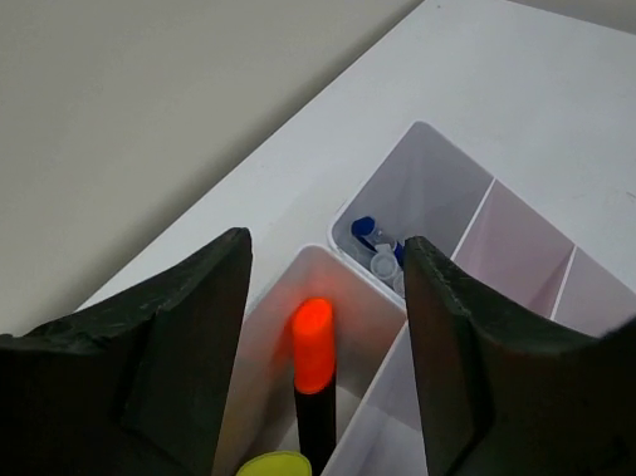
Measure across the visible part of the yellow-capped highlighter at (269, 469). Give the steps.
Actual size: about 2.4 cm
Opposite edges: (239, 469), (311, 469)
Size in pixels = 311 - 239 = 72 px
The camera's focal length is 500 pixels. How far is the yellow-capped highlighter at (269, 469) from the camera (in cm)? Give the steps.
Depth = focal length * actual size / size in pixels = 500 * 2.4 / 72 = 16.7 cm
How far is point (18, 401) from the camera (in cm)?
5.1
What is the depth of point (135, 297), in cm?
9.4
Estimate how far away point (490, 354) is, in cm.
6.2
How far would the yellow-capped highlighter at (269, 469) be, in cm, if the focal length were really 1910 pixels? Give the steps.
Depth = focal length * actual size / size in pixels = 1910 * 2.4 / 72 = 63.7 cm
